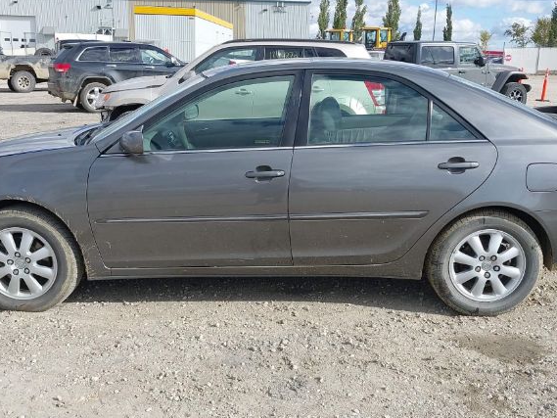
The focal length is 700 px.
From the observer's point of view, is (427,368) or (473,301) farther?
(473,301)

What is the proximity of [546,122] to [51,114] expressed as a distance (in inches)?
594

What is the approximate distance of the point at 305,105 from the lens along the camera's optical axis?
14.5 ft

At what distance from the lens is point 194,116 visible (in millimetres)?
4515

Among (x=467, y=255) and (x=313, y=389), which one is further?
(x=467, y=255)

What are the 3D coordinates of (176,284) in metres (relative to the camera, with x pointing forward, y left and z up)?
(5.04, 0.74, -0.55)

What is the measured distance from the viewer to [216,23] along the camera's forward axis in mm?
39647

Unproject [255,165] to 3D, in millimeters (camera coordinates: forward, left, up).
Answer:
(4280, 138, 263)

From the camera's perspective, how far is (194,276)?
459 centimetres

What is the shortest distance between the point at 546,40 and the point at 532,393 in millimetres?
75266

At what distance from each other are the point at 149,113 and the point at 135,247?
0.86 meters

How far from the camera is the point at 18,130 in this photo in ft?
46.5

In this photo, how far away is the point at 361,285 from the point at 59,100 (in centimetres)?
1854

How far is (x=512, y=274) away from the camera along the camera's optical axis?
4398mm

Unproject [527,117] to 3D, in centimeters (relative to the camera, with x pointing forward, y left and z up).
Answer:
(441, -157, 57)

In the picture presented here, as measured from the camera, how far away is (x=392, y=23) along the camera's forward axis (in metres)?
76.4

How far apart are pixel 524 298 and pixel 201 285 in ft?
7.23

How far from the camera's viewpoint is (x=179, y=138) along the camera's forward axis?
14.7 feet

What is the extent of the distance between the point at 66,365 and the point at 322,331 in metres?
1.50

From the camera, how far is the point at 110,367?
12.4 ft

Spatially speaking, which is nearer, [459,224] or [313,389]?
[313,389]
